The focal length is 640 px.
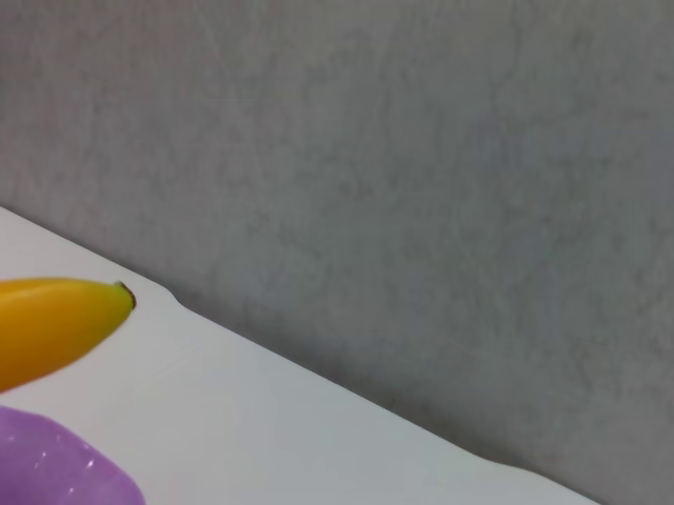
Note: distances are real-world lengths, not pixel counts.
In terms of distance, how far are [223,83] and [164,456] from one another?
0.364 metres

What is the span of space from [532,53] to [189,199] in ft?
1.173

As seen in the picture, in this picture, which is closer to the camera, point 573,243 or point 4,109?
point 573,243

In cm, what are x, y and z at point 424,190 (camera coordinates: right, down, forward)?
(6.8, -5.3, 53.3)

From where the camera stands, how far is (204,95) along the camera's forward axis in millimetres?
633

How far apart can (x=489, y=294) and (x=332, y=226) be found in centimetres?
15.4

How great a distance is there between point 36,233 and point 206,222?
9.05 inches

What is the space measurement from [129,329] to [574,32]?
435mm

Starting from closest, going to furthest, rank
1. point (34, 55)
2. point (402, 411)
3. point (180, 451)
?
point (180, 451)
point (402, 411)
point (34, 55)

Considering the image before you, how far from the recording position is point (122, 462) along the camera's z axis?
1.266 ft

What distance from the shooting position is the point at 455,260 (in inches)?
20.70

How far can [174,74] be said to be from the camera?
0.648 metres

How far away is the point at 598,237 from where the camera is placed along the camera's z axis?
471 millimetres

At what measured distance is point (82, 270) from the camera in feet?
2.175

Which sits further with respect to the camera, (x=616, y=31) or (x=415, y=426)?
(x=415, y=426)

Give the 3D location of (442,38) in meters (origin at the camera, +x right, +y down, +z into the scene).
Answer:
(0.080, -0.174, 0.518)

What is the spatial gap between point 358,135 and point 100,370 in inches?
11.19

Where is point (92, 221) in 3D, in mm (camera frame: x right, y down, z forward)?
(-282, -37, 721)

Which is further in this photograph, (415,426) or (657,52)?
(415,426)

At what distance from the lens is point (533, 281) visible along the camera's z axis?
497mm

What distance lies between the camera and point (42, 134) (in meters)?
0.743

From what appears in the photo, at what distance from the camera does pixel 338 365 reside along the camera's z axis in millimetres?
595

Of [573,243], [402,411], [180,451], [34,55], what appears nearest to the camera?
[180,451]
